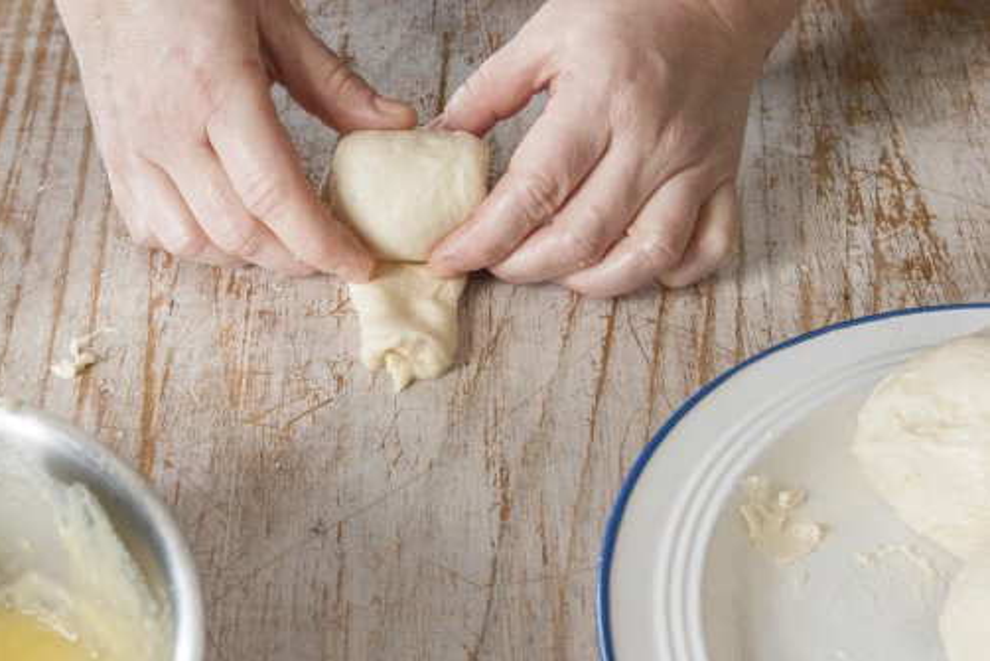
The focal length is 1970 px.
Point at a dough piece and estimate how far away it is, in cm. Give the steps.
Position in the image: (405, 235)
Edge pixels: (405, 387), (409, 131)
Size in pixels = √((409 - 405)² + (387 - 131)²) = 256 px
Actual size ≈ 8.9 cm
Depth = focal length · actual size / size in pixels = 1970 · 8.9 / 256 = 68.5 cm
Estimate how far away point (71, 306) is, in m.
0.70
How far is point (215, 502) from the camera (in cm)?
63.5
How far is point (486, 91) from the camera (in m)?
0.70
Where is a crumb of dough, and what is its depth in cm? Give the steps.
Position in the image: (777, 521)
Edge pixels: (742, 480), (807, 553)
Size in pixels = √((807 - 742)² + (553 - 480)²) = 98 px
Actual size ≈ 3.1 cm
Depth = focal length · actual size / size in pixels = 1970 · 3.1 / 98 = 62.3 cm
